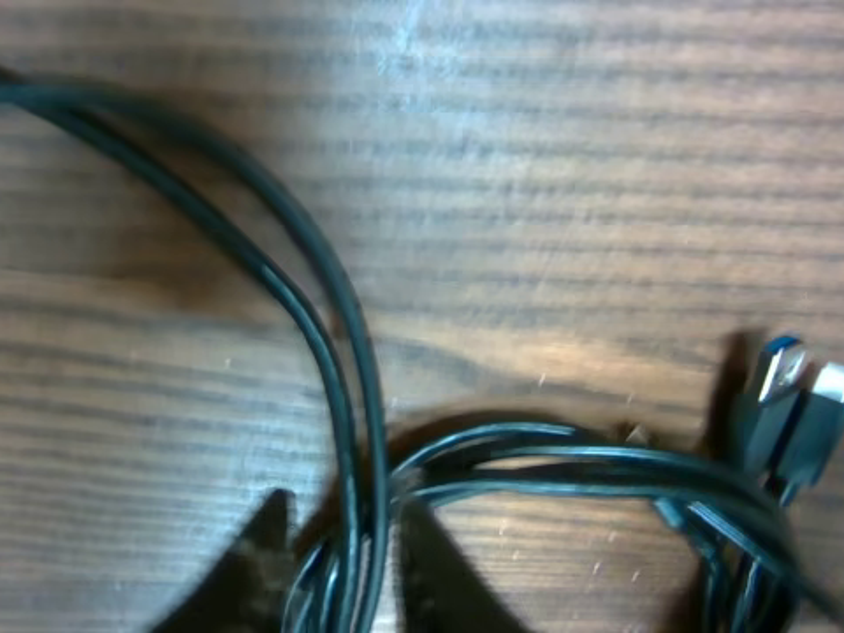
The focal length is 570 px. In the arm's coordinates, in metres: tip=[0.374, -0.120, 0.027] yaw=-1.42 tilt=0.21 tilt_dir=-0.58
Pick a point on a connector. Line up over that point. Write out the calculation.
Connector: at (825, 410)
Going straight down, the gripper lands at: (326, 426)
Error right in the image ≈ 0.118 m
Error up in the image ≈ 0.000 m
Image right, in the arm's axes = (cos(yaw), sin(yaw)) = (cos(-1.42), sin(-1.42)) = (0.150, -0.989)
Image up, in the arm's axes = (-sin(yaw), cos(yaw)) = (0.989, 0.150)
Move = error right × image right + error up × image up = 0.118 × (0.150, -0.989) + 0.000 × (0.989, 0.150) = (0.018, -0.117) m
New position = tip + move = (0.374, -0.120) + (0.018, -0.117) = (0.392, -0.237) m
Length of the move = √(0.018² + (-0.117)²) = 0.118 m
Already lined up (within 0.02 m)? 0.118 ≥ 0.02, so no
